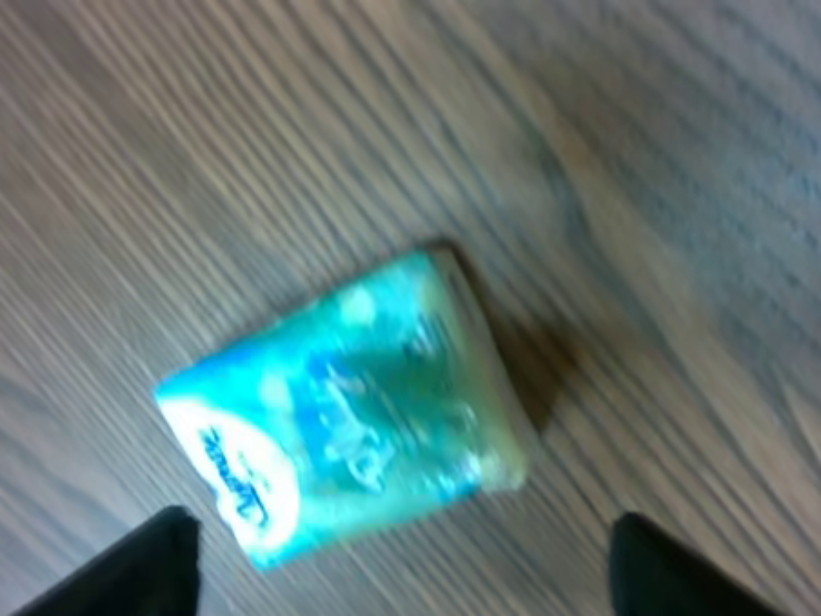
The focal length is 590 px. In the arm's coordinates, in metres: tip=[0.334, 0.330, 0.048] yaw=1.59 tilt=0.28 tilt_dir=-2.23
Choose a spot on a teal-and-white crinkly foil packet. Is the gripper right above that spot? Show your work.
Teal-and-white crinkly foil packet: at (346, 420)
Where the gripper would land: (447, 465)
Gap right in the image: about -0.020 m
Gap up in the image: about 0.009 m
Image right, in the arm's axes = (cos(yaw), sin(yaw)) = (cos(1.59), sin(1.59)) = (-0.019, 1.000)
Image up, in the arm's axes = (-sin(yaw), cos(yaw)) = (-1.000, -0.019)
Move = gap right * image right + gap up * image up = -0.020 * (-0.019, 1.000) + 0.009 * (-1.000, -0.019) = (-0.009, -0.020) m
New position = tip + move = (0.334, 0.330) + (-0.009, -0.020) = (0.325, 0.310) m
Length of the move = sqrt((-0.009)^2 + (-0.020)^2) = 0.022 m
Lined up (within 0.02 m)? 0.022 >= 0.02, so no
